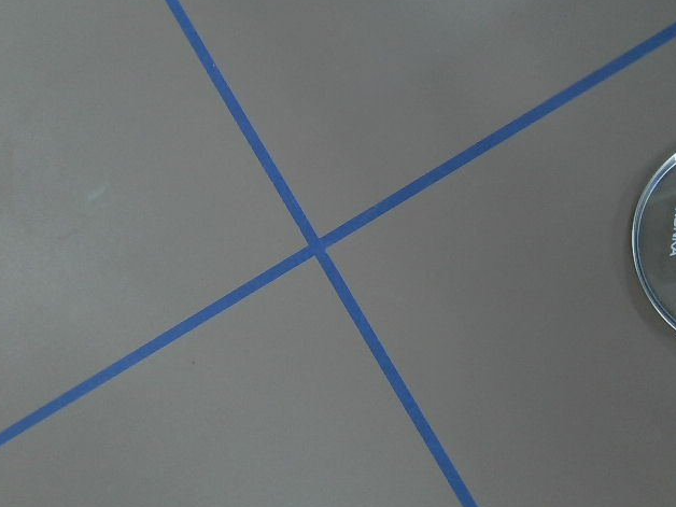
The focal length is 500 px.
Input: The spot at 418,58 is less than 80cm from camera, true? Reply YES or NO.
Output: YES.
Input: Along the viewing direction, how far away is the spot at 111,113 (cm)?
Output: 44.5cm.
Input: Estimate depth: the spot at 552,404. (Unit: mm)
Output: 389mm.
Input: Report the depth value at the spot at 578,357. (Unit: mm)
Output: 390mm.
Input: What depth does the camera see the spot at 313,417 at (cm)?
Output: 40.7cm.
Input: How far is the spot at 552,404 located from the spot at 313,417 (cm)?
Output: 18.9cm.
